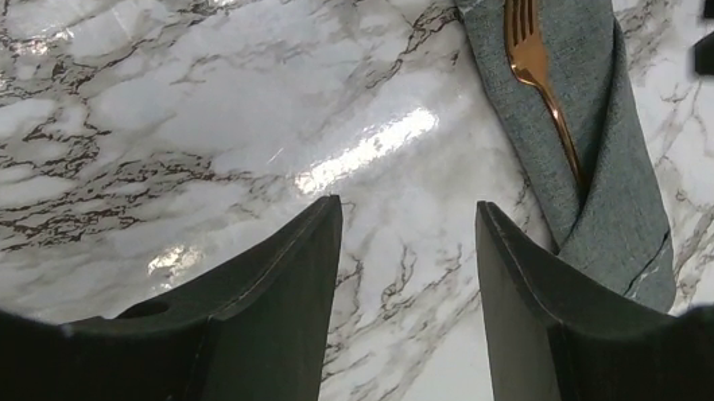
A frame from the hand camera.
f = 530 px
The estimated depth of the grey cloth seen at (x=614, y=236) from the camera is 0.294 m.
Along the gripper's pointing direction, the copper fork lies ahead of the fingertips by 0.118 m.
The sideways correction needed to align the end effector with the grey cloth is 0.111 m to the right.
The lateral shift required before the jaws line up with the copper fork is 0.052 m to the right.
